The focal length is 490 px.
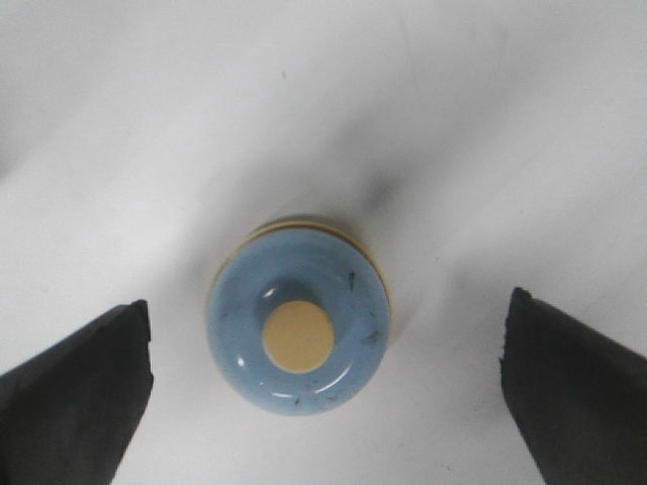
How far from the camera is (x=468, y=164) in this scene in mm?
168

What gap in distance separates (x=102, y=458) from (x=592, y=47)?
0.18m

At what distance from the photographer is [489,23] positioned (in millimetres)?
165

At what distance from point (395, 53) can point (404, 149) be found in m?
0.03

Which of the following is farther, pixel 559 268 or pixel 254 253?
pixel 559 268

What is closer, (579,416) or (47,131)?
(579,416)

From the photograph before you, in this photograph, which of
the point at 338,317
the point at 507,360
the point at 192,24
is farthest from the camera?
the point at 192,24

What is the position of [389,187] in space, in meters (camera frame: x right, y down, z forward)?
(0.022, -0.011, 0.168)

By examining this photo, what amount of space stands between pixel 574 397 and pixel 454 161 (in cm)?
10.1

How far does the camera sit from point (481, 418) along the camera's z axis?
17.1cm

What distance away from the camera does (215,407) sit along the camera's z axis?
0.17 m

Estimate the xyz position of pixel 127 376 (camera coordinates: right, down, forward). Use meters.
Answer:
(-0.036, 0.029, 0.093)

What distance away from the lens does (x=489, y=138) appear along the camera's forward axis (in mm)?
168

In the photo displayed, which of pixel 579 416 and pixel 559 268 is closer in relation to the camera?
pixel 579 416

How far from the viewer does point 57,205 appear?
0.550ft

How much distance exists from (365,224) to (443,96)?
1.98 inches

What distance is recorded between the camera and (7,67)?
6.52 inches

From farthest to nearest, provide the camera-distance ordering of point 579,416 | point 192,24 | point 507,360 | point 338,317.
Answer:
1. point 192,24
2. point 338,317
3. point 507,360
4. point 579,416

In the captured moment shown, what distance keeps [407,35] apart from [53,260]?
5.54 inches

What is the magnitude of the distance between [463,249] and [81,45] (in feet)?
0.47

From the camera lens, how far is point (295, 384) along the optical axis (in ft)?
0.44

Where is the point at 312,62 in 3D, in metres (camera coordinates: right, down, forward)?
(-0.004, -0.053, 0.166)

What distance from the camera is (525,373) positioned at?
0.308ft
